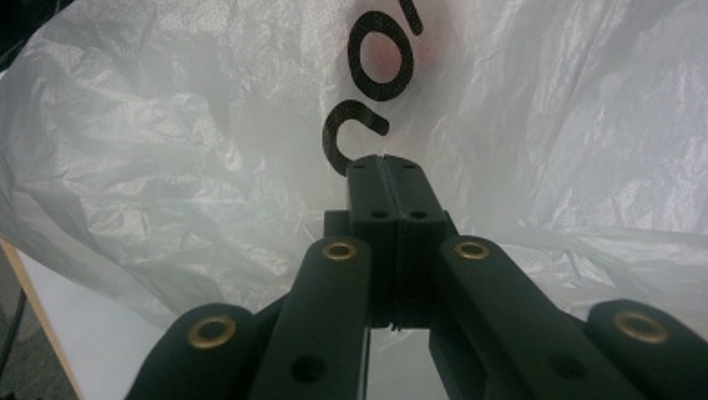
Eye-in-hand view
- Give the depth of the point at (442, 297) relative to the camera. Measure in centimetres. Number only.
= 7.8
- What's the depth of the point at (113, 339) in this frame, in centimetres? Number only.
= 23.0
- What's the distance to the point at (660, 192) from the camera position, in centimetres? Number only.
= 22.4
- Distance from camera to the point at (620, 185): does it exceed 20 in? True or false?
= False
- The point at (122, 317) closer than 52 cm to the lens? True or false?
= True
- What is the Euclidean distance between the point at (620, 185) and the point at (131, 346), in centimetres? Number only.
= 30.0
